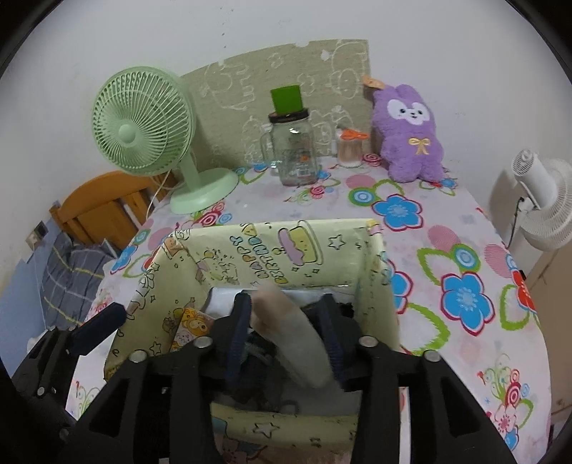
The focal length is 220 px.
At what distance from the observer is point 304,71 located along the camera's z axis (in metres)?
0.360

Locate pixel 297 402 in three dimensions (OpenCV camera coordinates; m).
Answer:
(0.011, 0.136, 0.153)

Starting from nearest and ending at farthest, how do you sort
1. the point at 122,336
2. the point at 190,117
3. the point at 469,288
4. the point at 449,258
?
the point at 122,336, the point at 469,288, the point at 449,258, the point at 190,117

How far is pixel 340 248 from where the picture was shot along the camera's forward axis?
17.9cm

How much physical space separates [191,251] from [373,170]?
0.373 m

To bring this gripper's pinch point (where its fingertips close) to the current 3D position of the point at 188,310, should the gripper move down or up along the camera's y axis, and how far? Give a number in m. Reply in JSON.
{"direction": "down", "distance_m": 0.025}

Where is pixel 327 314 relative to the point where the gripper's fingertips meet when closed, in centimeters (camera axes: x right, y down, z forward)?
(1.9, -0.3, -3.1)

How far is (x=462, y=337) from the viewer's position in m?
0.155

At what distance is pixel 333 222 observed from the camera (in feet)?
0.549

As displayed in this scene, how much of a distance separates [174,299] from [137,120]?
10.99 inches

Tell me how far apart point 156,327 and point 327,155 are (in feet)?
1.601

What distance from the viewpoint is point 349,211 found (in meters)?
0.329

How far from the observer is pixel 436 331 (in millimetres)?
171

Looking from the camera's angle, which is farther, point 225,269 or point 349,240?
point 225,269

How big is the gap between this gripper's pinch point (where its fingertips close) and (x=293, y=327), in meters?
0.023

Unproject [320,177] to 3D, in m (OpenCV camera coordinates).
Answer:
(0.072, -0.134, 0.419)

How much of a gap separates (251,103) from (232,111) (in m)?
0.051

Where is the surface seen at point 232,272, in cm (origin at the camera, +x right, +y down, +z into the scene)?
(-5.3, 2.9, 22.0)

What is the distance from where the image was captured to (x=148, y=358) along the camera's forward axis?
0.065m

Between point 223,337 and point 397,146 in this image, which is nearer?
point 223,337

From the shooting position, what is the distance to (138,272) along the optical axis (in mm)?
325

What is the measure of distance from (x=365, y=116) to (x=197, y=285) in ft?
1.566

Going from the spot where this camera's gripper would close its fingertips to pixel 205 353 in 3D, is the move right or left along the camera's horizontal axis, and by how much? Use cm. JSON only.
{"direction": "left", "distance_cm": 3.1}

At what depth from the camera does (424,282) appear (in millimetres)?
214

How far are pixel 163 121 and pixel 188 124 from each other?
43 millimetres

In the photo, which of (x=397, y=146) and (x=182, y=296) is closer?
(x=182, y=296)

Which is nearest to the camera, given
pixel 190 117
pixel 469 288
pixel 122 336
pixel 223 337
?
pixel 223 337
